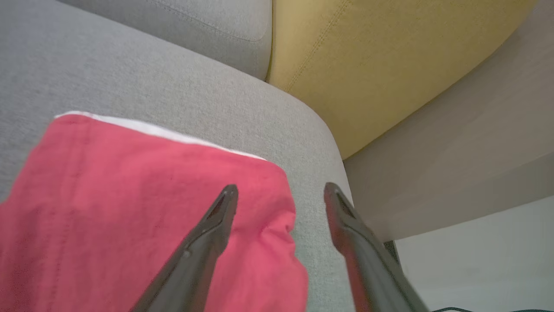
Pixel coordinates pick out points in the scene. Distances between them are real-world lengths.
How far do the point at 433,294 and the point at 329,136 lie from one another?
0.588 m

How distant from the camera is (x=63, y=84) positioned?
0.503 ft

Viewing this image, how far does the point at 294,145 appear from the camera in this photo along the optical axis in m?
0.259

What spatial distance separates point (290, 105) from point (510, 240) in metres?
0.601

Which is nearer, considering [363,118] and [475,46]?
[475,46]

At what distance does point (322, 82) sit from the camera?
38.9 centimetres

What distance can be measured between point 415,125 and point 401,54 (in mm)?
193

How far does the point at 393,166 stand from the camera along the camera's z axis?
0.503 m

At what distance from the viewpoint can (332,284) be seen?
19.4cm

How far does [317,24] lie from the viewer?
34.0 centimetres

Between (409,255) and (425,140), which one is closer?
(425,140)

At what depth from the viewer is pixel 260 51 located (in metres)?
0.414

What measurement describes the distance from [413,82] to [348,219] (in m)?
0.411

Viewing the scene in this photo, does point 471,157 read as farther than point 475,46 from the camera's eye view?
Yes

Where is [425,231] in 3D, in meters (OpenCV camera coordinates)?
(0.434, 0.170, 0.617)

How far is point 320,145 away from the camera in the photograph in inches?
11.57

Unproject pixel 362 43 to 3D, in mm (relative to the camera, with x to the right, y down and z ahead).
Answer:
(131, -202, 325)

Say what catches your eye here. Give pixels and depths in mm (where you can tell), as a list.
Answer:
- yellow backrest (367, 56): 342 mm
- folded garment (130, 208)
